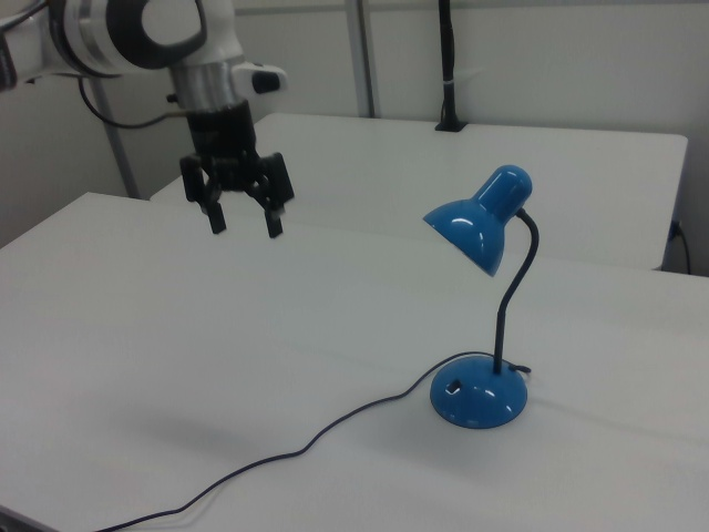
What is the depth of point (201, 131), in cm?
77.2
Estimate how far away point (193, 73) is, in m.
0.735
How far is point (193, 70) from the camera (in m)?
0.733
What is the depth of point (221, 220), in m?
0.879
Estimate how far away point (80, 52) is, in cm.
68.0
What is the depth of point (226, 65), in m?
0.742
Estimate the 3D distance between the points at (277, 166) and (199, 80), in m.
0.129
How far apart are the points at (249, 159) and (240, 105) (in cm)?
6.7
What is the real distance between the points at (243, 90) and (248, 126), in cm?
4.7
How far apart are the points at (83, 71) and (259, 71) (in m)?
0.187
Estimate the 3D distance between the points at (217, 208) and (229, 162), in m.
0.087
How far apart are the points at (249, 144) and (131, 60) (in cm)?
17.4
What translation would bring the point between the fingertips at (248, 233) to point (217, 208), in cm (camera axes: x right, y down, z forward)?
-4.2, -3.2, 1.1
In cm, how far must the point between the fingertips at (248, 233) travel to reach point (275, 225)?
5.4
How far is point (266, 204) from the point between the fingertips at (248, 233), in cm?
6.9
